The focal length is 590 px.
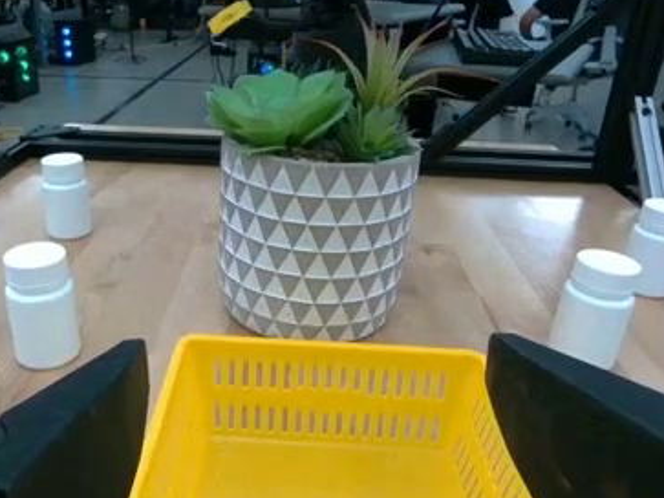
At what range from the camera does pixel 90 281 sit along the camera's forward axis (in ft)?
1.436

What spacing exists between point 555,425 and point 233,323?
0.329m

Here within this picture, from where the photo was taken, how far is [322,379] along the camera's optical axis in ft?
1.004

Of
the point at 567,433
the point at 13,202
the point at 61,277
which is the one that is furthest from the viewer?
the point at 13,202

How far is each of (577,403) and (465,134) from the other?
2.276ft

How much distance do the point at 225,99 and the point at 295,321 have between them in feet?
0.475

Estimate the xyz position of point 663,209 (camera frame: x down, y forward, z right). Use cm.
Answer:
(-3.0, 48.6, 25.1)

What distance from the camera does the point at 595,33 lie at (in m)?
0.694

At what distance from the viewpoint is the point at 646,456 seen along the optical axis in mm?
73

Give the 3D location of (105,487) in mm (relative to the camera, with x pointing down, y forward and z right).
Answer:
(34, 80, -32)

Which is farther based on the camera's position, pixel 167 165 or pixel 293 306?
pixel 167 165

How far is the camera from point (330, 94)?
0.349 metres

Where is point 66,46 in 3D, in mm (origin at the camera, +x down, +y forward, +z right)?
(-1320, 3677, -1728)

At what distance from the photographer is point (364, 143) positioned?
0.366 metres

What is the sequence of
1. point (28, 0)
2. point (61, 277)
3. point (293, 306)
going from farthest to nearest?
point (28, 0), point (293, 306), point (61, 277)

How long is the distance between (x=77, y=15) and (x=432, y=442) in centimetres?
412.2

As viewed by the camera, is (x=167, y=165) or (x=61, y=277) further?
(x=167, y=165)

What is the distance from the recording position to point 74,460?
70 mm

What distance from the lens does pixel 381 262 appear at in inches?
14.79

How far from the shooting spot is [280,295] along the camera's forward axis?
0.375 meters

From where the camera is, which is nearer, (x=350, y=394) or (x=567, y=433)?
(x=567, y=433)

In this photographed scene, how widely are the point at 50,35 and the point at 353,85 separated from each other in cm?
392.8

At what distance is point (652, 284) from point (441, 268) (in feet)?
0.523
